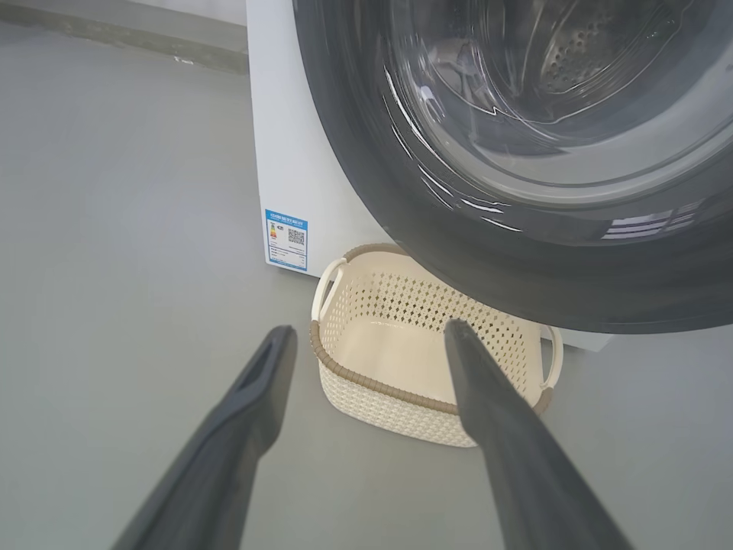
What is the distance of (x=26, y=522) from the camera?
347mm

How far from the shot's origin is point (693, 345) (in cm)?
65.7

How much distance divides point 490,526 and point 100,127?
102.0cm

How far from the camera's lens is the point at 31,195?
2.117 feet

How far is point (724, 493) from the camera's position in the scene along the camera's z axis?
46.6 cm

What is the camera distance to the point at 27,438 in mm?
398

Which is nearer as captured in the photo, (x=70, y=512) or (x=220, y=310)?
(x=70, y=512)

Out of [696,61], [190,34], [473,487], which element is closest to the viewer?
[696,61]

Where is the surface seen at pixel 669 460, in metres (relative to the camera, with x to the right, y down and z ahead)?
(0.417, 0.256, 0.490)

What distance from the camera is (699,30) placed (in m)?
0.294

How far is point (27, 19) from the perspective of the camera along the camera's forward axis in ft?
3.330

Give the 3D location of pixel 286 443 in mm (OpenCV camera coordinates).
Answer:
(-91, 195, 437)

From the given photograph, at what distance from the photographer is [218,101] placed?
97.2cm

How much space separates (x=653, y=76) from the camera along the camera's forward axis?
330 millimetres

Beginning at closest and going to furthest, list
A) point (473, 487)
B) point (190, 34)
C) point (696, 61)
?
point (696, 61)
point (473, 487)
point (190, 34)

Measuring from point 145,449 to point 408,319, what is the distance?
0.366 meters

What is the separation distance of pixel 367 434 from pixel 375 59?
41.3 cm

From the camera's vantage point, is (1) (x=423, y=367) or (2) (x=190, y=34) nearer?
(1) (x=423, y=367)

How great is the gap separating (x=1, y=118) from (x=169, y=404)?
0.809 meters

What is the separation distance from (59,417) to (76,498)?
0.096 metres

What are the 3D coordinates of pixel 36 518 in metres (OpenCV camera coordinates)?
(-0.313, 0.231, 0.351)

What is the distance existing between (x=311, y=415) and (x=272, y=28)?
0.427m

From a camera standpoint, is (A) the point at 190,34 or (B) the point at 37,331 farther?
(A) the point at 190,34
